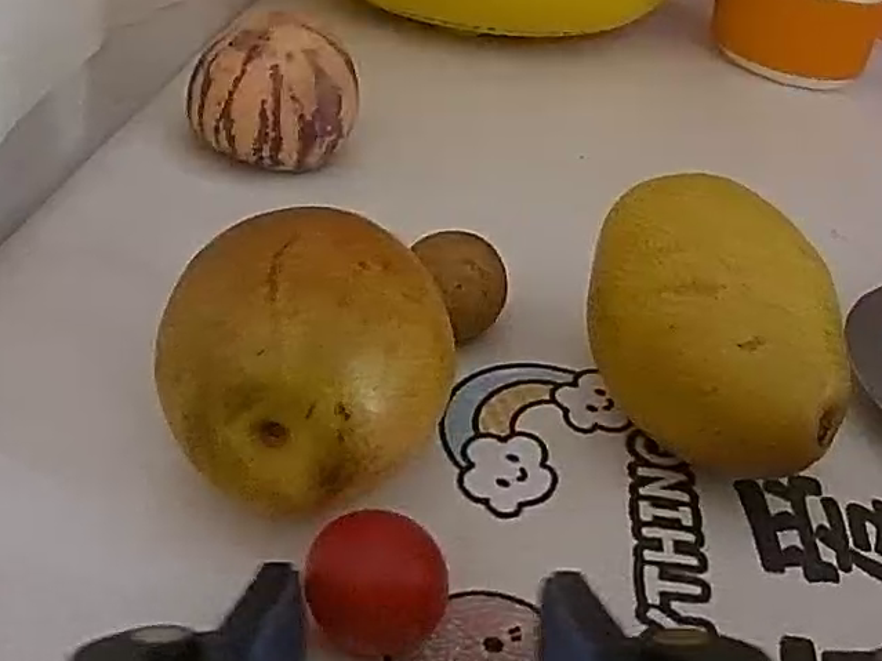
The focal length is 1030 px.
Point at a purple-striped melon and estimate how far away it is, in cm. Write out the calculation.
Position in the image: (269, 84)
Opposite edges: (203, 52), (347, 134)
Span in the image = √((347 − 203)² + (134 − 52)²) = 166 px
True span ≈ 4.9 cm
Distance = focal length × true span ÷ span in the image = 1030 × 4.9 ÷ 166 = 30.4 cm
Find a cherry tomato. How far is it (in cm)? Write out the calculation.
Position in the image: (377, 576)
Opposite edges: (375, 509), (375, 657)
Span in the image = 657 − 509 = 148 px
True span ≈ 2.4 cm
Distance = focal length × true span ÷ span in the image = 1030 × 2.4 ÷ 148 = 16.7 cm
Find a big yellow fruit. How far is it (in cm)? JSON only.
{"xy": [308, 352], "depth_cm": 16.4}
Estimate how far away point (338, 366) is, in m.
0.16
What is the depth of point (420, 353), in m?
0.18
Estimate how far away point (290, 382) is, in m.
0.16
